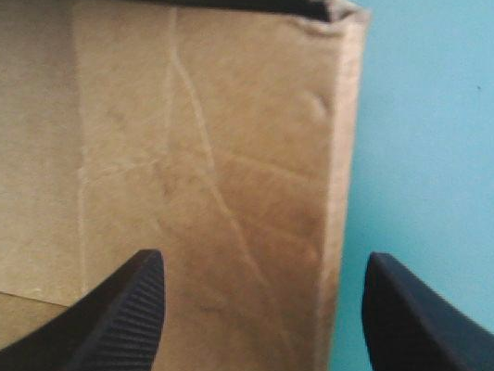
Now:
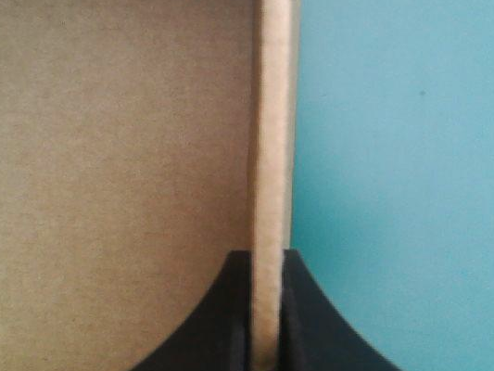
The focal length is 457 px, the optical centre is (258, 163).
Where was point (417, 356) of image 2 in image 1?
[470, 313]
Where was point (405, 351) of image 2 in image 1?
[459, 308]
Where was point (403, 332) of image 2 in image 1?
[458, 291]
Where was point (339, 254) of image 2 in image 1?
[402, 222]
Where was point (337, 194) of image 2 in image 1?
[402, 171]
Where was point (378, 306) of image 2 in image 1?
[436, 267]
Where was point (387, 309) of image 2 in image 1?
[444, 270]
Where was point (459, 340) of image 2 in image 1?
out of view
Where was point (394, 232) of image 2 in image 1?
[450, 205]
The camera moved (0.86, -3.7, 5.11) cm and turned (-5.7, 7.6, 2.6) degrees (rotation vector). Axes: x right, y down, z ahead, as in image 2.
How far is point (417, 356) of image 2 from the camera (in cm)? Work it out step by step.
Same point in image 1: (470, 313)
Lens distortion: small
Corrected for the turn = (470, 313) rotated by (5.7, -7.6, -2.6) degrees = (401, 250)
Disparity in y = 250 - 356 = -106 px
Pixels from centre = 250 - 163 = 87 px
Depth = (focal length * move down - pixels from centre * move ahead) / disparity = (457 * (-3.7) - 87 * 5.11) / (-106) = (-1690.9 - 444.57) / (-106) = -2135.47 / (-106) = 20.1 cm
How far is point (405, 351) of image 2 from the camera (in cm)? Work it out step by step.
Same point in image 1: (459, 308)
Lens distortion: small
Corrected for the turn = (459, 308) rotated by (5.7, -7.6, -2.6) degrees = (391, 247)
Disparity in y = 247 - 351 = -104 px
Pixels from centre = 247 - 163 = 84 px
Depth = (focal length * move down - pixels from centre * move ahead) / disparity = (457 * (-3.7) - 84 * 5.11) / (-104) = (-1690.9 - 429.24) / (-104) = -2120.14 / (-104) = 20.4 cm
